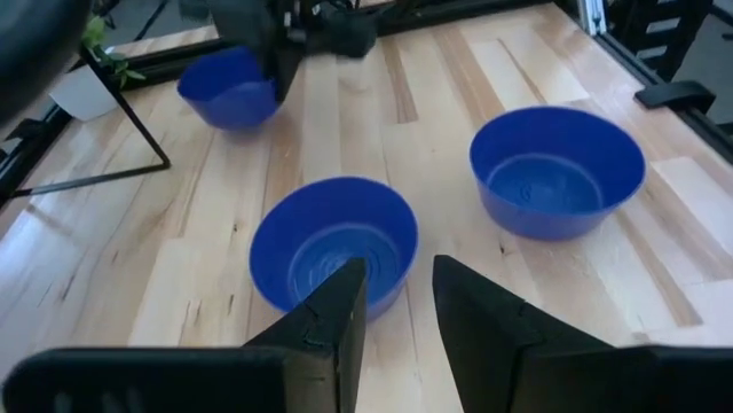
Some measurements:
Input: Judging by the image, how wide do you think the blue bowl at pixel 558,164 is?
Output: 12.1 centimetres
Input: Find the distance between the blue bowl at pixel 558,164 and the camera.
Output: 33.6 centimetres
